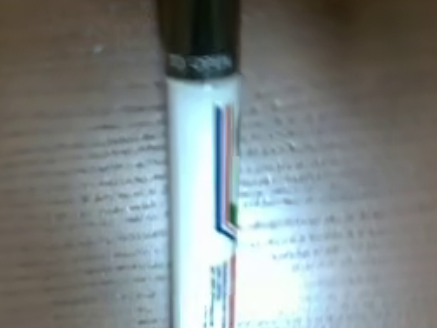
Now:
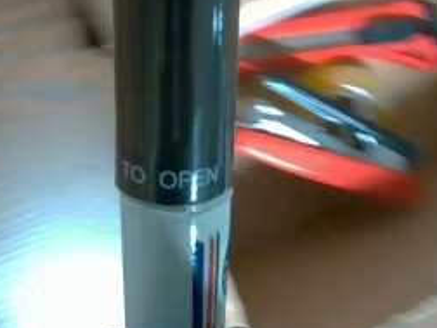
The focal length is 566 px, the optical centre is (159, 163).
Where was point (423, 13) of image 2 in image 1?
out of view
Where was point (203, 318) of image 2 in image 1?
on the gripper
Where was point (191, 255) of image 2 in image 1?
moved
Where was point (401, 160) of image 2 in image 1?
out of view
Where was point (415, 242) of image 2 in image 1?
out of view
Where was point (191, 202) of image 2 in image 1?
moved
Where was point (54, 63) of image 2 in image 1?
out of view
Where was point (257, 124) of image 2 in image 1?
out of view
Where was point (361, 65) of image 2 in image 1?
out of view
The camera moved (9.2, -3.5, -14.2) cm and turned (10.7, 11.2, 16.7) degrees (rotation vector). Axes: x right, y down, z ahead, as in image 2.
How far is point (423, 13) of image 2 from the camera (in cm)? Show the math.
Match in image 1: out of view, so can't triangulate
Depth by eye ≈ 29.6 cm
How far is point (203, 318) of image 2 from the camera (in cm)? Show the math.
Match in image 1: it moves with the camera, so can't triangulate
Depth by eye ≈ 7.5 cm
